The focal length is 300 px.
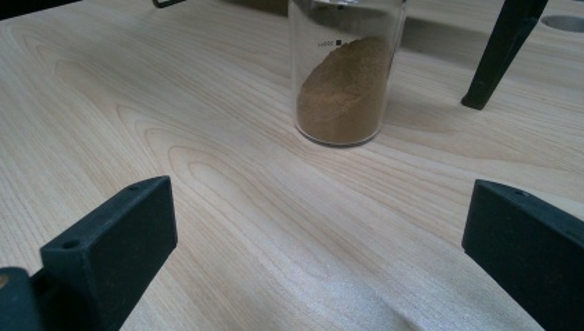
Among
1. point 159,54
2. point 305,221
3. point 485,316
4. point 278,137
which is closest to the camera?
point 485,316

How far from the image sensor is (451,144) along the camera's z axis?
15.0cm

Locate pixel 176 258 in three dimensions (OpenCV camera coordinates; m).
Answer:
(-0.043, 0.035, 0.112)

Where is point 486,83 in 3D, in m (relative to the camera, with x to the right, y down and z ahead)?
(0.105, -0.044, 0.160)

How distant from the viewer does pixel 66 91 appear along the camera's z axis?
0.678ft

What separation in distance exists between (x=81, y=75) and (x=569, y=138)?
1.016ft

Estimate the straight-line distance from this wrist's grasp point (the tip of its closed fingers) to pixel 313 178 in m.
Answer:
0.026

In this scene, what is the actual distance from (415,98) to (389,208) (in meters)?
0.087

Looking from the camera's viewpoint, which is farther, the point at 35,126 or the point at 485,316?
the point at 35,126

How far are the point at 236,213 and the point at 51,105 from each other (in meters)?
0.162

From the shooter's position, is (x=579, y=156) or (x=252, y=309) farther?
(x=579, y=156)

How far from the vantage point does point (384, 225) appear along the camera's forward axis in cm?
11.8

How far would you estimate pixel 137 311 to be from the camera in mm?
99

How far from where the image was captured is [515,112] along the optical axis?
16.4cm

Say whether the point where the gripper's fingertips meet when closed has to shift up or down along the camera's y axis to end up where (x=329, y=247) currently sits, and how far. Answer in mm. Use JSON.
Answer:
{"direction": "down", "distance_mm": 24}

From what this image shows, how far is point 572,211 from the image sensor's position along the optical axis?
0.388ft

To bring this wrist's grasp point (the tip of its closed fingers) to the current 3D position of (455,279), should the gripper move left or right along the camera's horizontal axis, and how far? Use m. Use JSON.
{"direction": "right", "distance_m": 0.047}

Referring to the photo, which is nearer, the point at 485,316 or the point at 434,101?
the point at 485,316

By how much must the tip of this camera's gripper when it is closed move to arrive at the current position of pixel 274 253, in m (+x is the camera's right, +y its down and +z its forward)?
(-0.015, 0.026, 0.000)

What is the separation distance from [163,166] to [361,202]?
0.097 meters

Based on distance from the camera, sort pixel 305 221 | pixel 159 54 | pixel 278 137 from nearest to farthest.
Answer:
pixel 305 221
pixel 278 137
pixel 159 54

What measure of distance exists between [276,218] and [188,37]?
209mm

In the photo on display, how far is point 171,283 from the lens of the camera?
0.106 metres

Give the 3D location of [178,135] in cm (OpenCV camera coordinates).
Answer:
(-6.3, -1.6, 16.6)

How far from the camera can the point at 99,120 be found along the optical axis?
180 millimetres

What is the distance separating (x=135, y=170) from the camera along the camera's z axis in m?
0.148

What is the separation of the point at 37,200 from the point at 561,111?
27.0 centimetres
